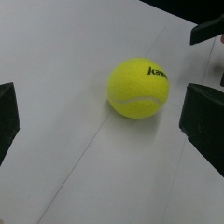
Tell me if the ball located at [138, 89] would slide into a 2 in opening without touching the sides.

no

